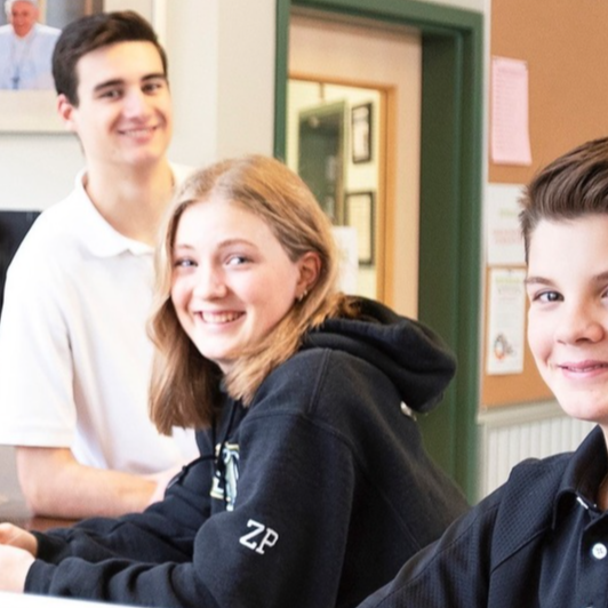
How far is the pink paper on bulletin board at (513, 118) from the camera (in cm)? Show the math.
Edges: (510, 58), (510, 165)
Real span ≈ 35.5 cm
Span in the image = 165 − 58 = 107 px
Focal length ≈ 1330 px
Distance = focal length × real span / span in the image = 1330 × 35.5 / 107 = 441.3 cm
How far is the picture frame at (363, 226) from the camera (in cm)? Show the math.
Edges: (360, 191), (360, 266)
Real span ≈ 24.5 cm
Span in the image = 266 − 191 = 75 px
Distance = focal length × real span / span in the image = 1330 × 24.5 / 75 = 434.5 cm
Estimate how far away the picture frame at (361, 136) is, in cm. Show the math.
Edges: (362, 103), (361, 164)
Real span ≈ 20.1 cm
Span in the image = √((362 − 361)² + (164 − 103)²) = 61 px
Distance = focal length × real span / span in the image = 1330 × 20.1 / 61 = 438.2 cm
